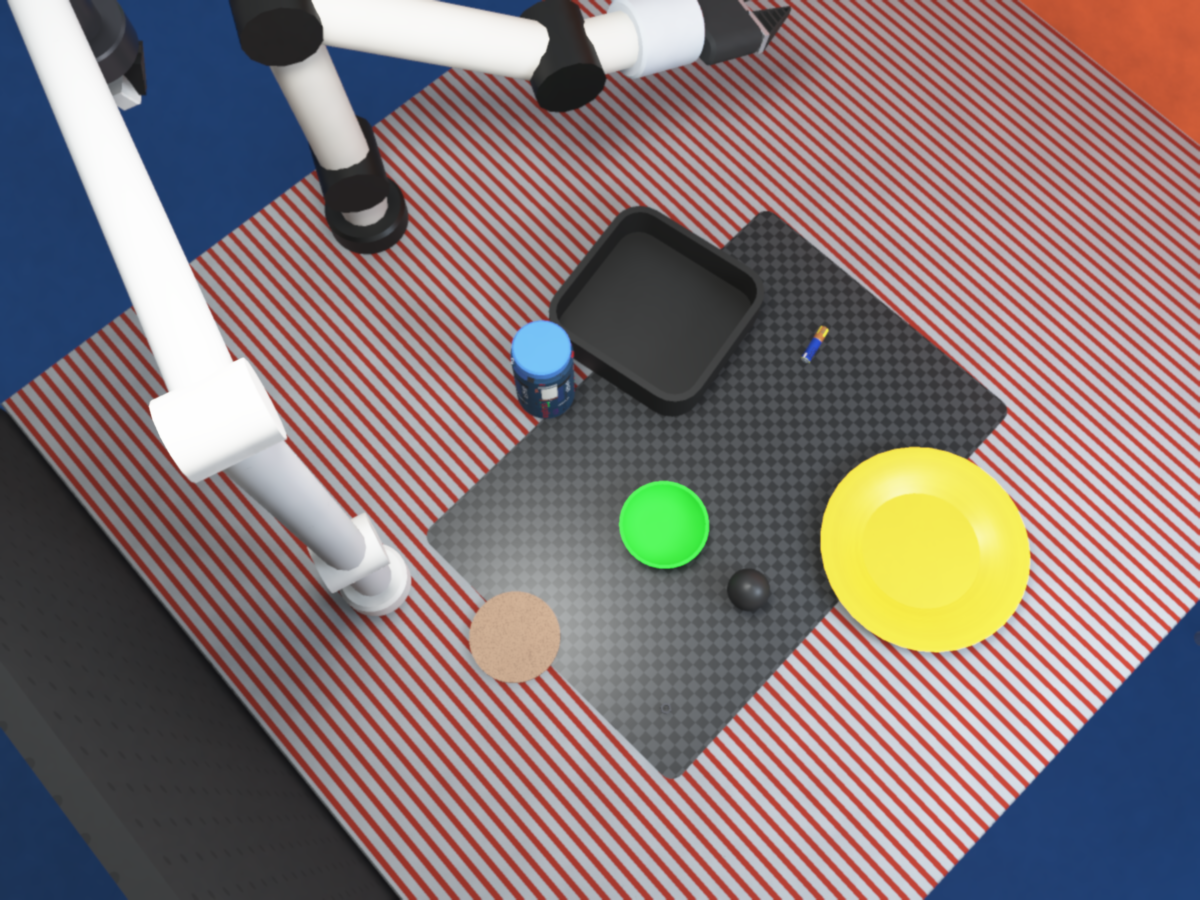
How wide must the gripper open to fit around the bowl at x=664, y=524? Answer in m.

0.089 m

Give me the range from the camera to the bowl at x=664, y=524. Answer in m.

1.141 m

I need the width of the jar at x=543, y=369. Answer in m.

0.060 m

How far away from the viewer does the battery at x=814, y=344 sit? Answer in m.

1.198 m

